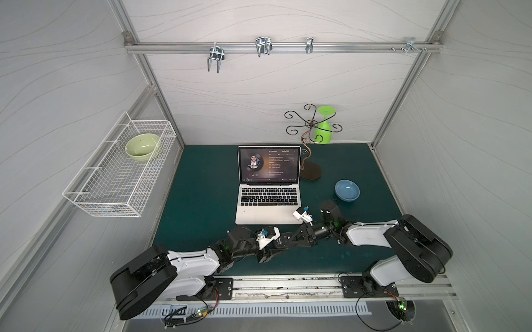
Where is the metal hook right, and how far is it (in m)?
(411, 40), 0.780 m
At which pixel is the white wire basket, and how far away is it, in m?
(119, 177), 0.696 m
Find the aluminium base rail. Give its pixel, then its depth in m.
(274, 288), 0.764 m
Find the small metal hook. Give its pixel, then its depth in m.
(309, 48), 0.796 m
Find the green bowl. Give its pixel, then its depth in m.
(140, 147), 0.746 m
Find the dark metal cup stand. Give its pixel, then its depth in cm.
(310, 171), 107.3 cm
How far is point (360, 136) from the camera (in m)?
1.250
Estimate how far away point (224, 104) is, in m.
1.068
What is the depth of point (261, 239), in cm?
68.9
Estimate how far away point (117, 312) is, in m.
0.712
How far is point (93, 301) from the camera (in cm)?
63.1
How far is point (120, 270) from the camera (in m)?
0.446
